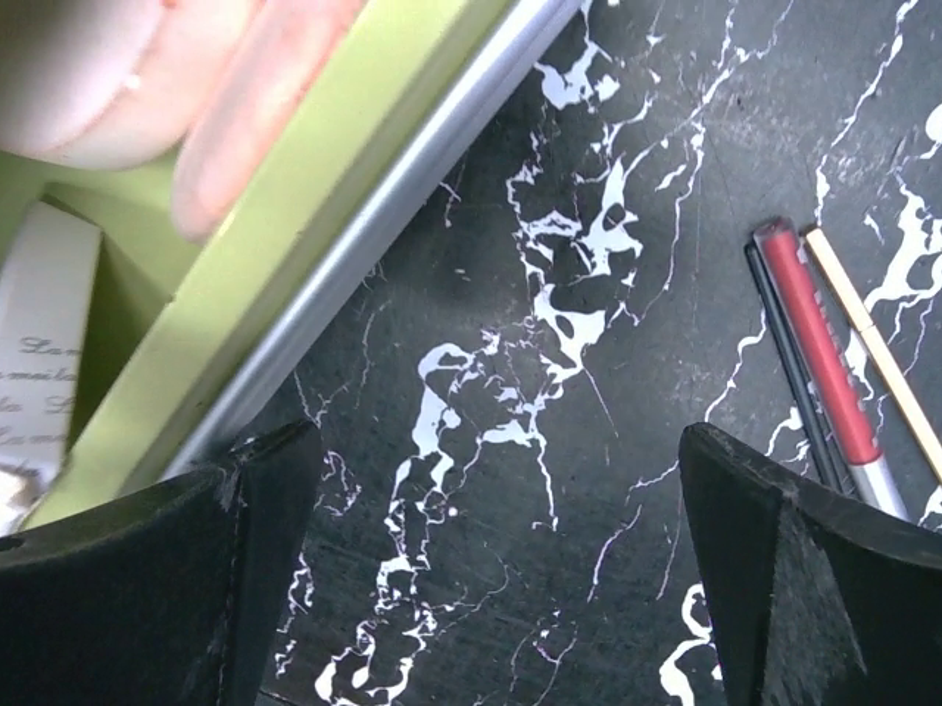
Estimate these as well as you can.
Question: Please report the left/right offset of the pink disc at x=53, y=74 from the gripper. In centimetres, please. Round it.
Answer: left: 7 cm

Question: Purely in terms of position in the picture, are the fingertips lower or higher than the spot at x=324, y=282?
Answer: lower

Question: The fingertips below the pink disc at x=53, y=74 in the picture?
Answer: yes

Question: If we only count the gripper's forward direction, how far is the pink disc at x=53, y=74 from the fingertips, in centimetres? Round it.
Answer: 2 cm

